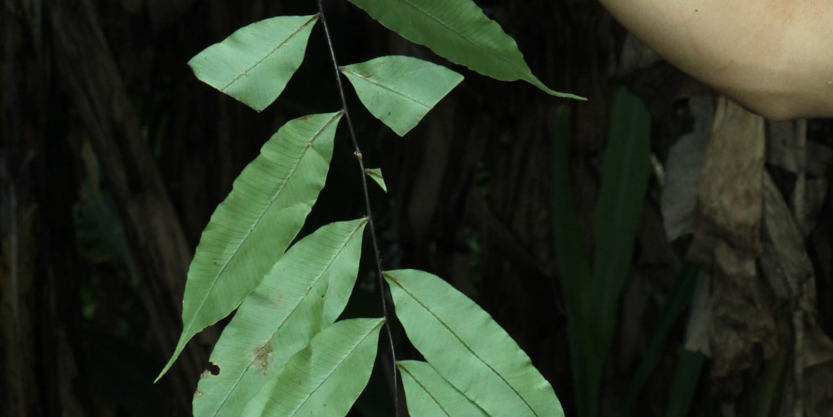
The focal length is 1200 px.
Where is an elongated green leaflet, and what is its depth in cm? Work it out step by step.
Location: (256, 222)
Edges: (157, 380), (327, 115)
Apparent size = √((327 − 157)² + (380 − 115)²) = 315 px
True size ≈ 13.5 cm
Depth = focal length × true size / apparent size = 1200 × 13.5 / 315 = 51.4 cm
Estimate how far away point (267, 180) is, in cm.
52.0
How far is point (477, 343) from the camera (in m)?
0.52
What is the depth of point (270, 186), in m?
0.52
